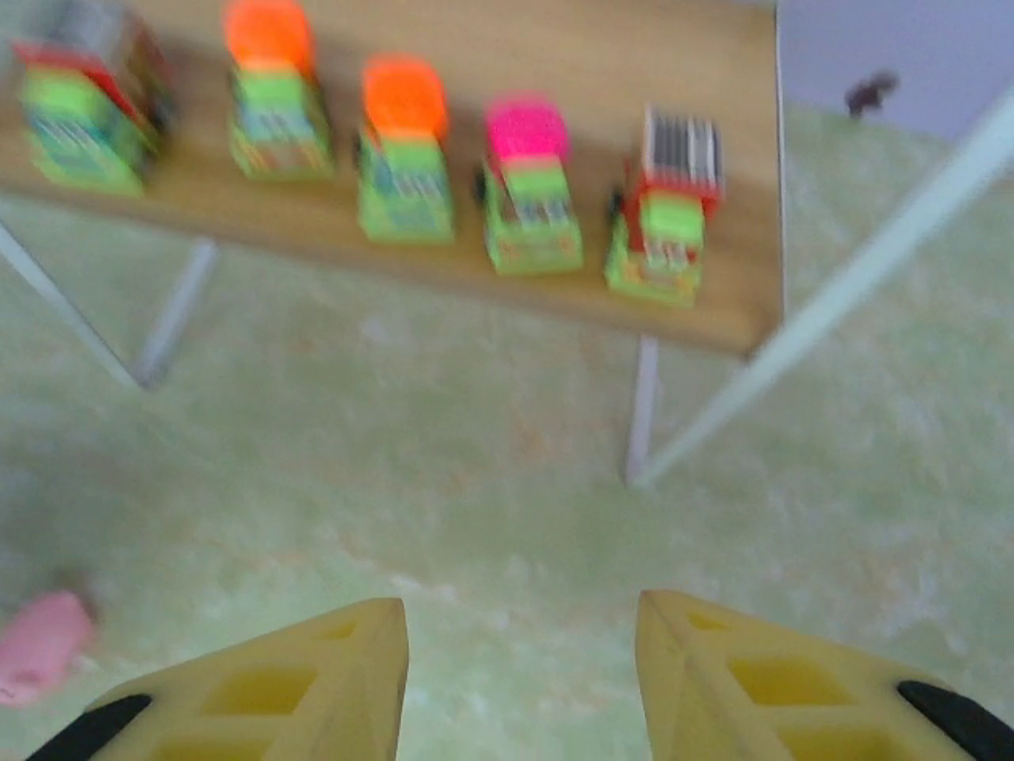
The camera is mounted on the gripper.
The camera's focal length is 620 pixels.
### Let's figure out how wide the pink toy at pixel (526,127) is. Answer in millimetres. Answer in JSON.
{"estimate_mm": 25}

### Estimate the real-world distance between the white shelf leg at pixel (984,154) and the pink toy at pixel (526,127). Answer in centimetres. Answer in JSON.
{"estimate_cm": 12.0}

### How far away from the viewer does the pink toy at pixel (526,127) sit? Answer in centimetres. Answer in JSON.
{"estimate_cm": 19.4}

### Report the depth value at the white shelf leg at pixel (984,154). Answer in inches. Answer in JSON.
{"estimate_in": 4.9}

